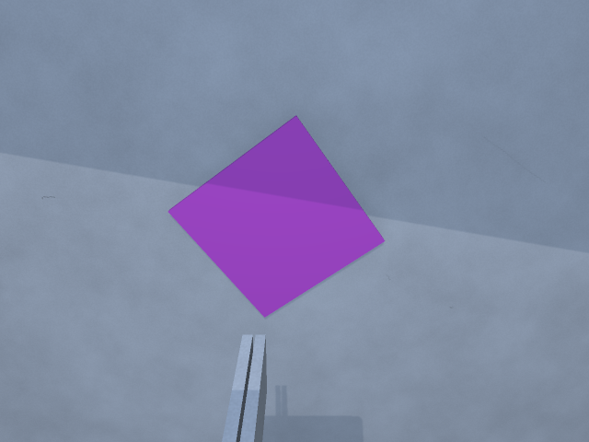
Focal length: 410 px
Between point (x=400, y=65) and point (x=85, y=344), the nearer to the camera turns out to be point (x=400, y=65).
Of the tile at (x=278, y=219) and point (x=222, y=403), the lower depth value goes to the tile at (x=278, y=219).
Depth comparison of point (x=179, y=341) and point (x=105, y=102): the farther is point (x=179, y=341).
